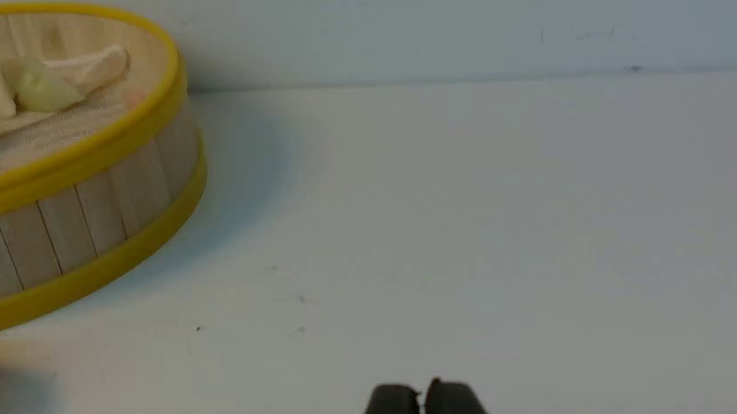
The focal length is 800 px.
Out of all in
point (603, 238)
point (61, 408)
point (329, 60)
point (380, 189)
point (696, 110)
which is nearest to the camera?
point (61, 408)

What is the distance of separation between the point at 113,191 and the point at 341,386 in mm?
144

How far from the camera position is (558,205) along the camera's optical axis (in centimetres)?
43.7

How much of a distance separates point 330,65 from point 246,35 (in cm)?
6.1

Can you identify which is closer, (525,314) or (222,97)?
(525,314)

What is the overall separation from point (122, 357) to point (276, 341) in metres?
0.067

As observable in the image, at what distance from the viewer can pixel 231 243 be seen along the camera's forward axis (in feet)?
1.400

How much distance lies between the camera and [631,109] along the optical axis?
52.6 centimetres

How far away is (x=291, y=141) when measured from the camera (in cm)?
51.8

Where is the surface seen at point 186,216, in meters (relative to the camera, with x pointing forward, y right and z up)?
(0.444, -0.099, -0.005)

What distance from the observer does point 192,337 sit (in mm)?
365

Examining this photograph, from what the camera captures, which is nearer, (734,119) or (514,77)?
(734,119)

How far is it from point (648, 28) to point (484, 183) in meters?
0.186

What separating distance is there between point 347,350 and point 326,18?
0.279 metres

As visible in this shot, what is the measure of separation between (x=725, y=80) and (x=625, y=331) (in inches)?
11.08

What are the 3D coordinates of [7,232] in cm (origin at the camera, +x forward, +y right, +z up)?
(35.7, -15.7, -1.1)

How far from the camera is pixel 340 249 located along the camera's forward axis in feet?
1.365

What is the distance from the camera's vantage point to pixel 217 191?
470 millimetres

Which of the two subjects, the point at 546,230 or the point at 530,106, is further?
the point at 530,106

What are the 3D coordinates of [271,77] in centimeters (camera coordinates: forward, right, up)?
(58.0, -6.9, 9.2)

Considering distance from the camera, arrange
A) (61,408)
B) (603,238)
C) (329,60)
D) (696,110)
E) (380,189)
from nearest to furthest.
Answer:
(61,408), (603,238), (380,189), (696,110), (329,60)

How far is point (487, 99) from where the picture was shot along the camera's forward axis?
0.551 m

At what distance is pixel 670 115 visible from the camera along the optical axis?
1.690ft
